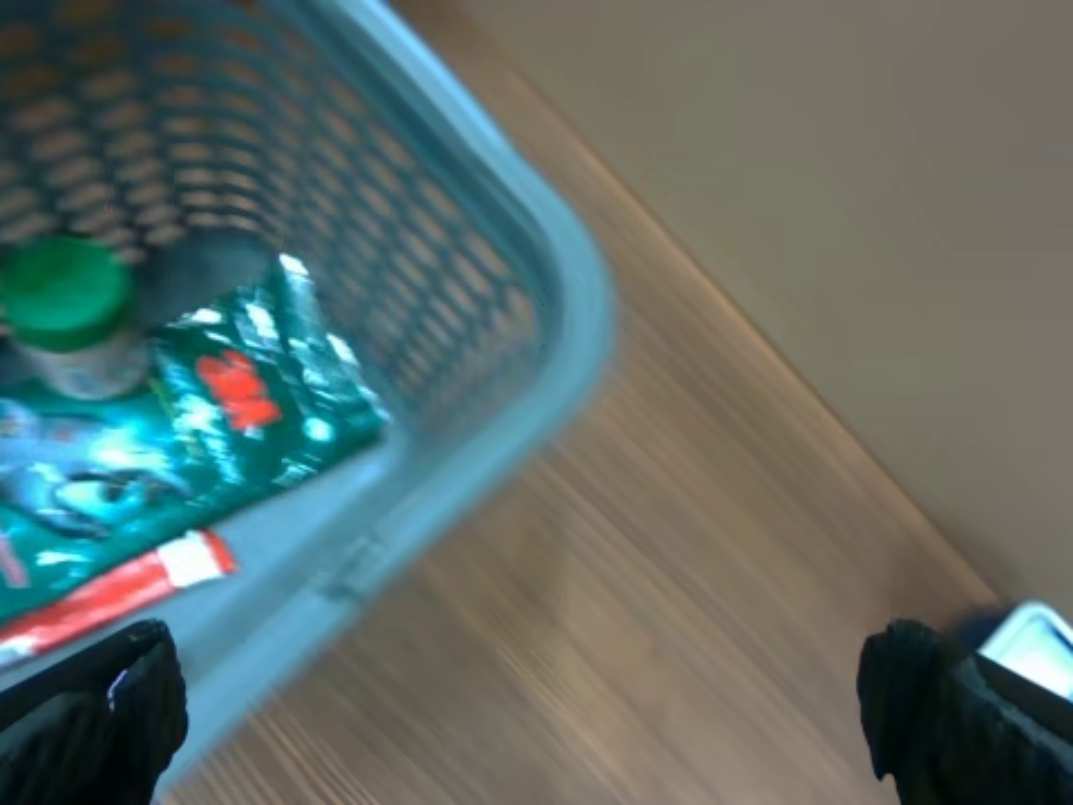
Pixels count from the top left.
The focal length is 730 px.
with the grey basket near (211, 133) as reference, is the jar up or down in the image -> down
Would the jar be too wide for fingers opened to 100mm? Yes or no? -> no
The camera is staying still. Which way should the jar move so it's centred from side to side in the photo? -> right
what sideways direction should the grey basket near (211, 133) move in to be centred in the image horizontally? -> right
